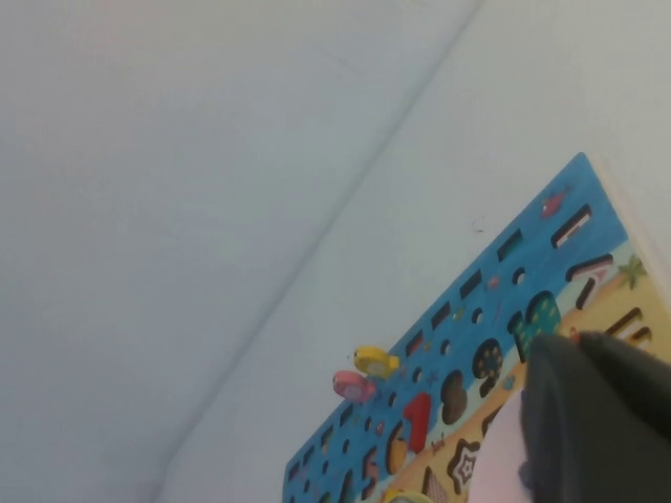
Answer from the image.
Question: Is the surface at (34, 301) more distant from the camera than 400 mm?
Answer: yes

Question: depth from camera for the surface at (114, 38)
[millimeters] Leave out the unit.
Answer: 730

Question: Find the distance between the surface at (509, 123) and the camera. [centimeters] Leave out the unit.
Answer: 54.8

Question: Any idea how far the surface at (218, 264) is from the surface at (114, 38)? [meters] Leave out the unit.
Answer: 0.350

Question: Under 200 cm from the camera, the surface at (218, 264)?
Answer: yes

